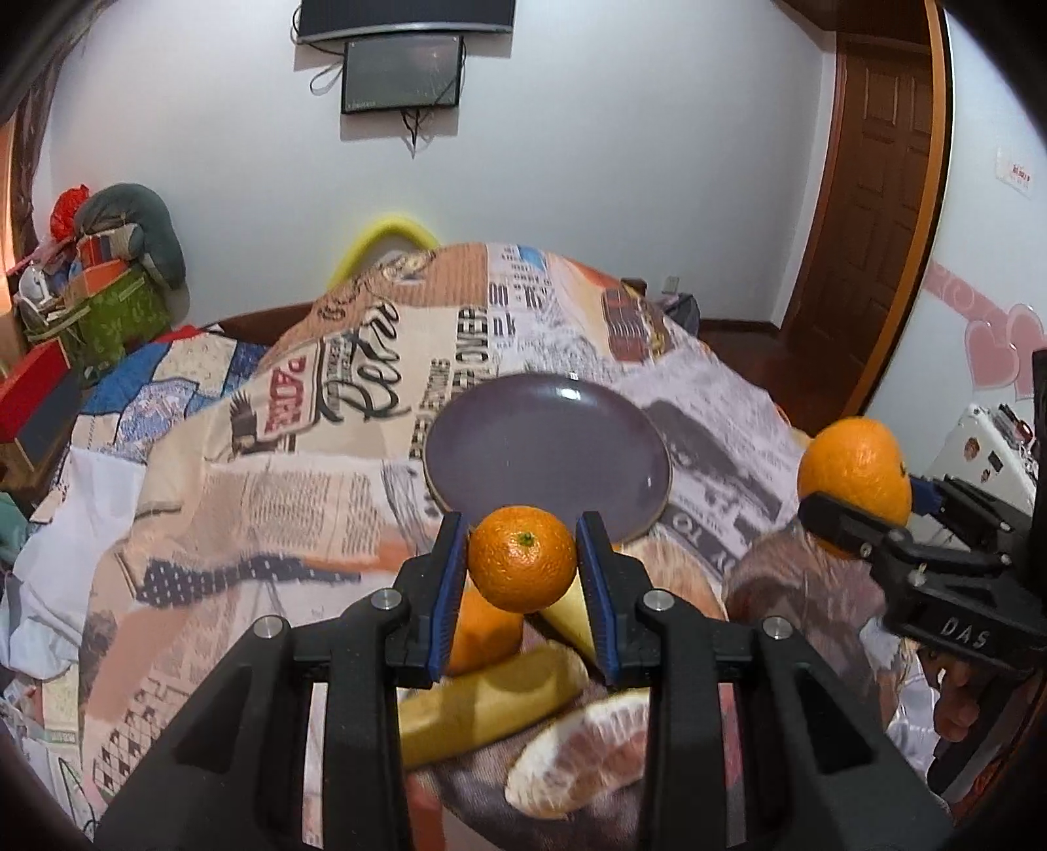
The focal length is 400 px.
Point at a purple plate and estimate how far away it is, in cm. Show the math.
Position in the image: (561, 444)
Opposite edges: (426, 439), (671, 468)
Size in the image = sqrt((671 - 426)^2 + (468 - 439)^2) = 247 px
Real size ≈ 19.6 cm
Depth = focal length * real size / size in the image = 400 * 19.6 / 247 = 31.7 cm
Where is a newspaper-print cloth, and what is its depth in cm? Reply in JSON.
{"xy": [288, 501], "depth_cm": 25.1}
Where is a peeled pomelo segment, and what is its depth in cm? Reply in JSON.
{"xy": [587, 755], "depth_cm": 13.6}
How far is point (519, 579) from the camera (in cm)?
10.5
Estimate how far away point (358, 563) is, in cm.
22.6
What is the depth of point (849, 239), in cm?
138.2
